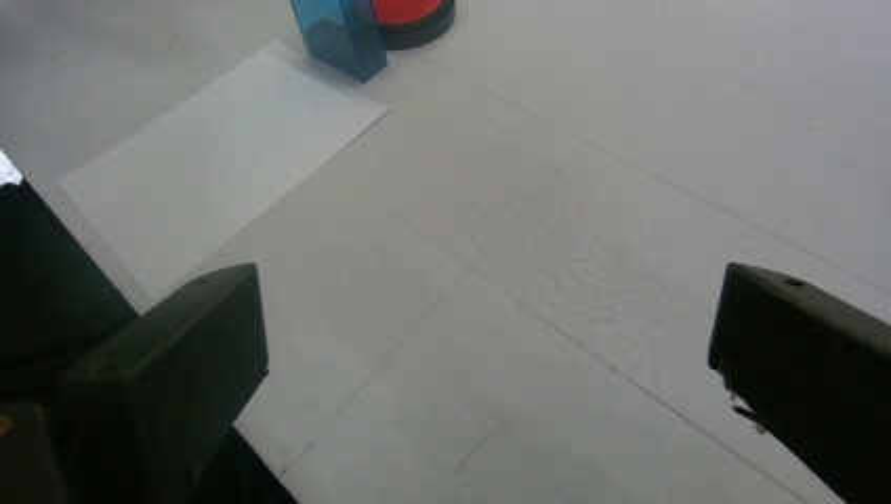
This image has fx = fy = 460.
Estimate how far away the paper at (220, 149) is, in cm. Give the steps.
Real size: about 14.0 cm
Edges: (108, 241), (312, 76)
Size in the image = sqrt((312 - 108)^2 + (241 - 76)^2) = 262 px
Depth = focal length * real size / size in the image = 460 * 14.0 / 262 = 24.6 cm
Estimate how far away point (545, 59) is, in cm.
26.2
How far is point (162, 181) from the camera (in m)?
0.238
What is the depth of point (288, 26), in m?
0.299
